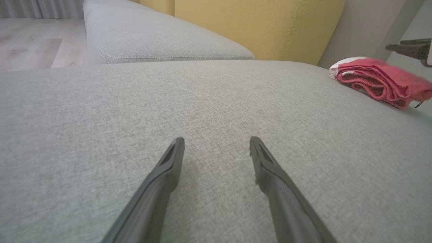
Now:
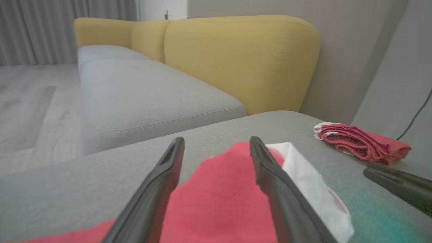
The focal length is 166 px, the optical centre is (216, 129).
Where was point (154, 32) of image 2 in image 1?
out of view
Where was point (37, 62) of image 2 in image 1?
[42, 17]
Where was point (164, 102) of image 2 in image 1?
[172, 39]
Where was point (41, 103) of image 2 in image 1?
[48, 53]
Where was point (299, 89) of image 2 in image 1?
[317, 45]
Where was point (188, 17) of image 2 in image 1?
out of view
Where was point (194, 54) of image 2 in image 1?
[207, 4]
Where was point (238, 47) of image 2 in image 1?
out of view
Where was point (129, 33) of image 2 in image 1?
out of view
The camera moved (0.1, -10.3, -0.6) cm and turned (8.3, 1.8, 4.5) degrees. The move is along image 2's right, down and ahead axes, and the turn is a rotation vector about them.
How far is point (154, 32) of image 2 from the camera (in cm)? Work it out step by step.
Same point in image 1: out of view, so can't triangulate
Depth by eye ≈ 148.7 cm
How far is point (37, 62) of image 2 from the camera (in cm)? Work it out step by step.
Same point in image 1: (42, 17)
Lens distortion: too large to triangulate
Depth by eye ≈ 233.0 cm
